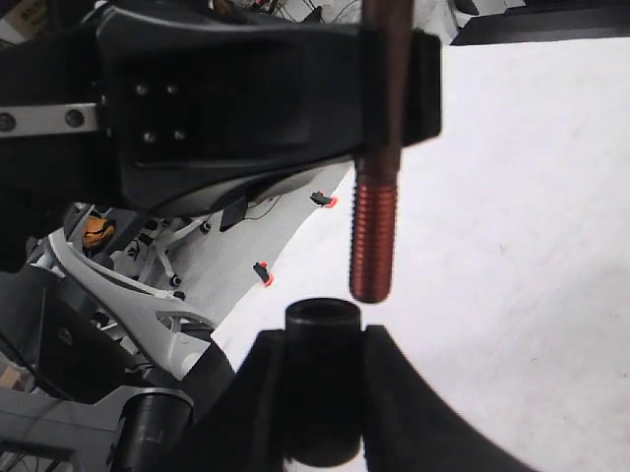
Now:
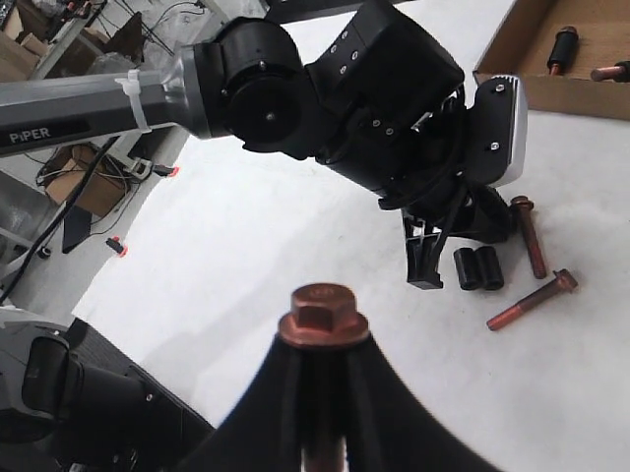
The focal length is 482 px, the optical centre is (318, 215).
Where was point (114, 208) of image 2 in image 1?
[269, 197]
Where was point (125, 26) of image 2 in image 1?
[304, 20]
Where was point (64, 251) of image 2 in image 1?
[221, 229]
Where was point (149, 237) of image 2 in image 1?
[295, 273]
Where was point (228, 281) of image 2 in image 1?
hidden
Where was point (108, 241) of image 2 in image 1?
[256, 265]
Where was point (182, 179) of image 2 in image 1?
[339, 215]
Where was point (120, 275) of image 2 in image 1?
[261, 309]
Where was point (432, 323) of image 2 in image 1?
out of view
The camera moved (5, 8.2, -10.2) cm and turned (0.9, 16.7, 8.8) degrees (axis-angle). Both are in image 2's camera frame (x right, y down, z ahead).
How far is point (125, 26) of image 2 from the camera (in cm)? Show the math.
Match in image 1: (304, 20)
Lens distortion: small
With the camera's turn undone = (304, 20) rotated by (-0.9, -16.7, -8.8) degrees = (127, 33)
Disparity in y = 33 - 26 = 7 px, too small to triangulate
Depth by eye: about 290.9 cm
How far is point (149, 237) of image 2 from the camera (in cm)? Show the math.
Match in image 1: (295, 273)
Lens distortion: small
With the camera's turn undone = (295, 273) rotated by (-0.9, -16.7, -8.8) degrees = (159, 298)
Disparity in y = 298 - 237 = 61 px
Pixels from centre = 298 - 215 = 83 px
Depth = (focal length * move down - pixels from centre * move ahead) / disparity = (482 * 8.2 - 83 * (-10.2)) / 61 = (3952.4 - (-846.6)) / 61 = 4799 / 61 = 78.7 cm
